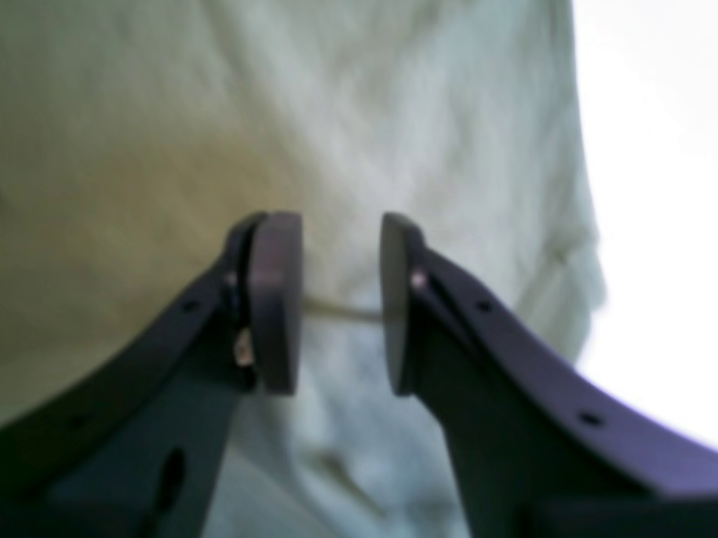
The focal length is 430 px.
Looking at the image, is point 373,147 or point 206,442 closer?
point 206,442

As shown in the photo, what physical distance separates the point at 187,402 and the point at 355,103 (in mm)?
119

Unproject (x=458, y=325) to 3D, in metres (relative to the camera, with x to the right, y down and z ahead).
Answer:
(0.018, 0.010, 0.079)

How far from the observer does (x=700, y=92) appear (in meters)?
0.172

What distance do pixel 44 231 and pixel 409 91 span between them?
0.439ft

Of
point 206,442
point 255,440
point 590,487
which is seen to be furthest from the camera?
point 255,440

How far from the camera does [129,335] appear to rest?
0.138m

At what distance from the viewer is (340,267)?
5.82 inches

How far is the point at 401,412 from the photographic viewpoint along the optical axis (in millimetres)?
146

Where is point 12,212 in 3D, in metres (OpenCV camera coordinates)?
(-0.115, -0.019, 0.136)

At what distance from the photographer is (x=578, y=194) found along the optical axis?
0.161m

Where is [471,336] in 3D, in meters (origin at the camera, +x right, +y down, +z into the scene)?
(0.019, 0.012, 0.076)

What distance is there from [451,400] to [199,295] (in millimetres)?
54

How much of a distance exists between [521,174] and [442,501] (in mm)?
116

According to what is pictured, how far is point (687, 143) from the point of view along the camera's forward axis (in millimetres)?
169

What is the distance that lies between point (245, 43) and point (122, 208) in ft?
0.235

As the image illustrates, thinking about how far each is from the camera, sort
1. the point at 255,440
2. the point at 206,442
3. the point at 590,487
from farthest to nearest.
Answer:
the point at 255,440 > the point at 206,442 > the point at 590,487

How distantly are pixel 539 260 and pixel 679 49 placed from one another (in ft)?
0.344

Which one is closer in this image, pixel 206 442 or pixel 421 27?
pixel 206 442

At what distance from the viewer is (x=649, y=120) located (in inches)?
6.62

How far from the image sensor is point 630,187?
16.5cm

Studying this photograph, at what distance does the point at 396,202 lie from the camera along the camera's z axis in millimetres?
151
